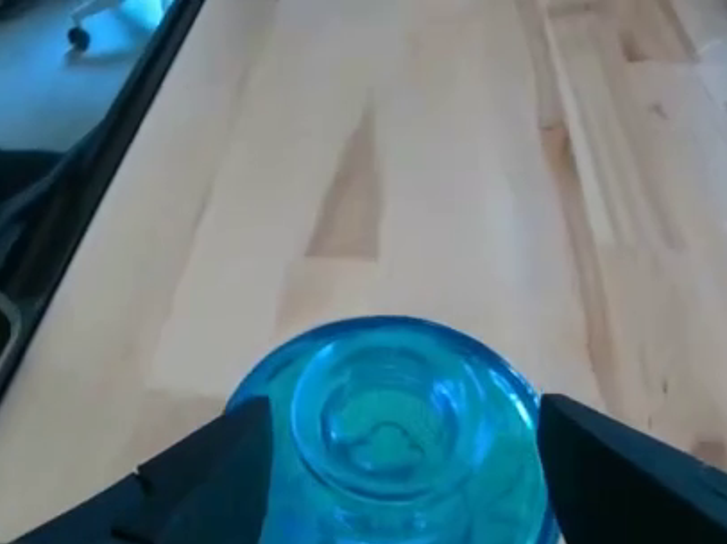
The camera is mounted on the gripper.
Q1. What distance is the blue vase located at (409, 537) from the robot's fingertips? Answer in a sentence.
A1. From the end effector fingertips to the blue vase located at (409, 537) it is 2.3 centimetres.

